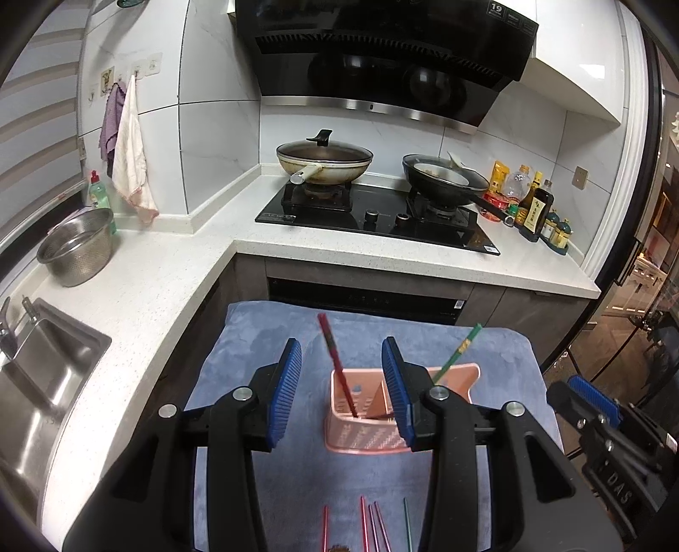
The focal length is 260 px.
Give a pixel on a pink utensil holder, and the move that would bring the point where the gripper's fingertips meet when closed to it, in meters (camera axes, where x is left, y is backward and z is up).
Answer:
(368,436), offset (-0.033, -0.133, -0.154)

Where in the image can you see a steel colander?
[77,246]

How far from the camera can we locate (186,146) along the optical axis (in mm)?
521

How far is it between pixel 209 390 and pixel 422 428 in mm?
409

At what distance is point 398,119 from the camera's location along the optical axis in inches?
36.16

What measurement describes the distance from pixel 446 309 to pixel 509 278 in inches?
8.64

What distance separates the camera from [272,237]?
65.2 cm

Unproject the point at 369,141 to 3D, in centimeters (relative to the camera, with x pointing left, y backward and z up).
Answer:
(-12.4, -98.8, 56.1)

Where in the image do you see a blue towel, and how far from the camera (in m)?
(263,331), 0.479 m

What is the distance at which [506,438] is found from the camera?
2.12 inches

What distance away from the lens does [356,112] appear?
91.8cm

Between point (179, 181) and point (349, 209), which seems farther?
point (349, 209)

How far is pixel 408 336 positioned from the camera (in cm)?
50.5

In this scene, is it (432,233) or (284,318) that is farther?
(432,233)

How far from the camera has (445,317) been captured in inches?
30.17

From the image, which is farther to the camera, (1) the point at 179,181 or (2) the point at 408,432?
(1) the point at 179,181

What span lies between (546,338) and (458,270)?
0.640 m

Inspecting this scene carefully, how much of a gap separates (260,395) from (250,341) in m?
0.410

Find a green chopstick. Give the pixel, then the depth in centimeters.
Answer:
(461, 348), 26.7 centimeters

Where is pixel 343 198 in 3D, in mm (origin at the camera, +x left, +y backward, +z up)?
(-13, -860, 260)

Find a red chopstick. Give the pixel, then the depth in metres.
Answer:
[338,365], 0.265 metres

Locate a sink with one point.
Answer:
[38, 382]

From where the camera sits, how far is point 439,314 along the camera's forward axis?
0.757 meters
